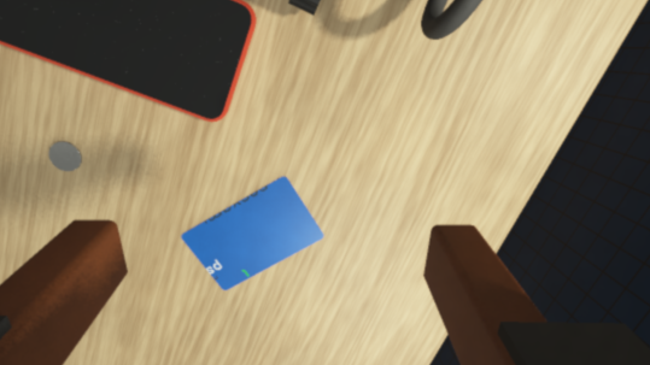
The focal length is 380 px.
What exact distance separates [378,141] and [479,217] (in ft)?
0.308

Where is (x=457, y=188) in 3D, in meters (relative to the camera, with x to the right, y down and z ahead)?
(0.091, 0.004, 0.268)

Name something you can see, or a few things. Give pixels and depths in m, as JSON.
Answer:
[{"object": "card", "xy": [253, 234], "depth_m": 0.266}, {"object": "coin", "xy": [65, 155], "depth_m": 0.238}, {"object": "phone", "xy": [122, 30], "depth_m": 0.212}]

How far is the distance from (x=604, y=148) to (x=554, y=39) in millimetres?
434

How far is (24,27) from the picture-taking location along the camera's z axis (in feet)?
0.679

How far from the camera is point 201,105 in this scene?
0.748ft

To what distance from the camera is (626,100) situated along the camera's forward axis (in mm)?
572

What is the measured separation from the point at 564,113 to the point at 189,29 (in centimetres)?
23.8

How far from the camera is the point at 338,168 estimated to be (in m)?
0.256

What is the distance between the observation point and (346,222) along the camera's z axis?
0.885ft

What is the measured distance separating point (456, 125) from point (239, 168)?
0.472ft

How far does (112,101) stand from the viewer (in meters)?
0.231

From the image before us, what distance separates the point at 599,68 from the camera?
0.248 metres

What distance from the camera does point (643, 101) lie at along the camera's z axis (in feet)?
1.790

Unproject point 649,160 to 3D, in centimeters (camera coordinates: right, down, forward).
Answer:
(41.4, -2.8, 50.9)
